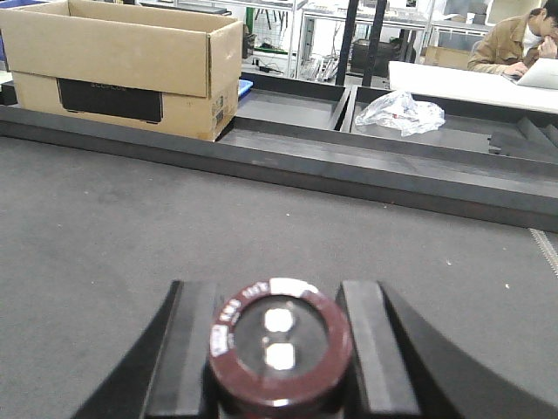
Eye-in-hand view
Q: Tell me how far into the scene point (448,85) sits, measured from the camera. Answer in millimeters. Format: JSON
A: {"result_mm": 1896}
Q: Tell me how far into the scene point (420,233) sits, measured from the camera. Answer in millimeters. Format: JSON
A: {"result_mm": 804}
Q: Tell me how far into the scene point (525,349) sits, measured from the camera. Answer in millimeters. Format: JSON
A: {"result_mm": 587}
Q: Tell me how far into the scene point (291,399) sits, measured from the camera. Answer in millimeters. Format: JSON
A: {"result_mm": 80}
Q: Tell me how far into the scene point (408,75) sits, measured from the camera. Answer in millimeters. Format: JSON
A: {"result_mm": 2009}
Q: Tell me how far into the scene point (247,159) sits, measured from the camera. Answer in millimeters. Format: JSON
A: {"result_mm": 911}
